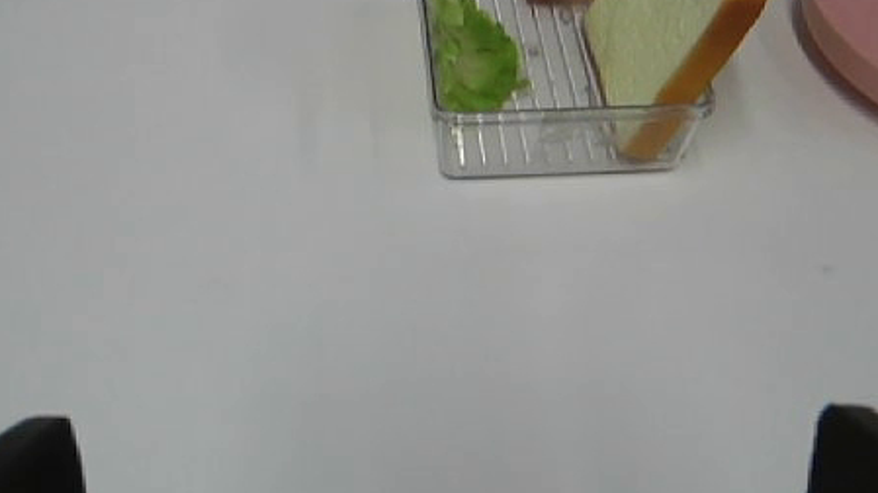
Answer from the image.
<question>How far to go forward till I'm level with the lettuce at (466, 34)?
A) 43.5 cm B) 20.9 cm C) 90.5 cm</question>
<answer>A</answer>
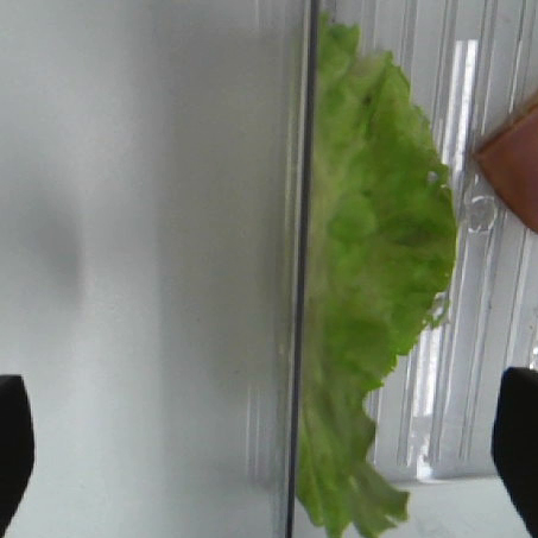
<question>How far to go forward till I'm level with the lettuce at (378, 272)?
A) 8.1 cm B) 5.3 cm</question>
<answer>B</answer>
